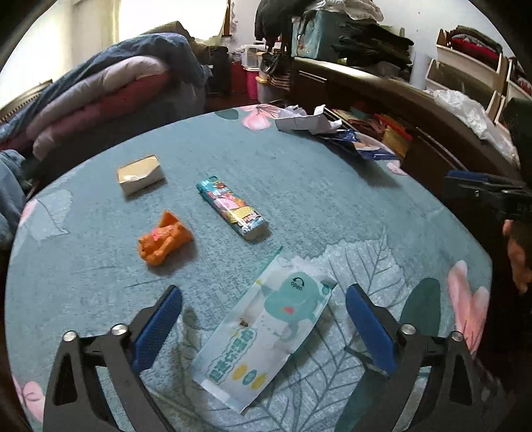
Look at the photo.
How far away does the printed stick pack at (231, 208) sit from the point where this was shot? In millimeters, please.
160 mm
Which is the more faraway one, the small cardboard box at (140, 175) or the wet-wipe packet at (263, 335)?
The small cardboard box
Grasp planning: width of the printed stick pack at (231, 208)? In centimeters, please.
2.1 cm
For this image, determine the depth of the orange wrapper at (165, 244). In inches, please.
5.0 in
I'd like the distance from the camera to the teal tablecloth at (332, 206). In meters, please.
0.183 m
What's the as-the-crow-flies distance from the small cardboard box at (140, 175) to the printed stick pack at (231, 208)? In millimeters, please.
110 mm
